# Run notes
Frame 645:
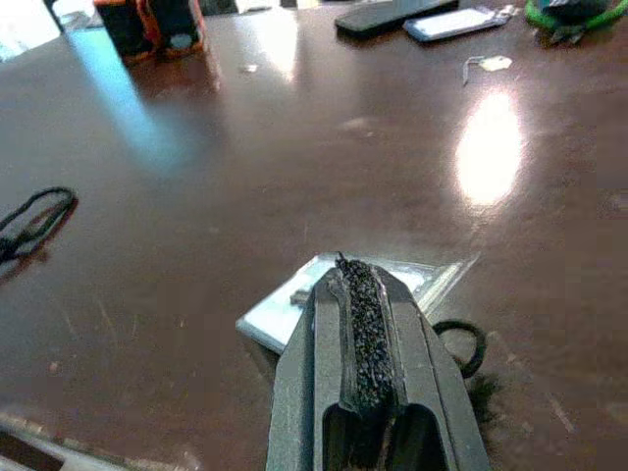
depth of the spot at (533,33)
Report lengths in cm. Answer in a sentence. In this image, the depth of the spot at (533,33) is roughly 41.1 cm.
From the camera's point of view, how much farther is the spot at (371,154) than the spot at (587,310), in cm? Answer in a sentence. Depth-wise, the spot at (371,154) exceeds the spot at (587,310) by 12.5 cm.
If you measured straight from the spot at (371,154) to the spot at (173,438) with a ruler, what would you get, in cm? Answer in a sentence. The distance separating the spot at (371,154) and the spot at (173,438) is roughly 21.3 cm.
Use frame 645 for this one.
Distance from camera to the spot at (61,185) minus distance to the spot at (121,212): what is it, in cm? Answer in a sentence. The difference in camera distance, the spot at (61,185) minus the spot at (121,212), is 4.9 cm.
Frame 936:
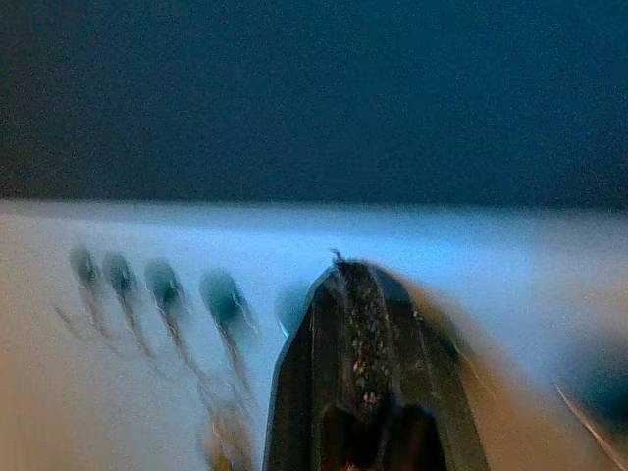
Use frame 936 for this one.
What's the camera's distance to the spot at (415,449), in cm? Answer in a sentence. By my estimate, the spot at (415,449) is 6.7 cm from the camera.
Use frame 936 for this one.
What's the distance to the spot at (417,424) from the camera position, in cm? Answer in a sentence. The spot at (417,424) is at a depth of 6.7 cm.
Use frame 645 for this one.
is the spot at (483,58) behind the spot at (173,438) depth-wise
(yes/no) yes
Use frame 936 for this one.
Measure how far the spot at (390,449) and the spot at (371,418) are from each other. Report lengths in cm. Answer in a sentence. The 3D distance between the spot at (390,449) and the spot at (371,418) comes to 0.7 cm.
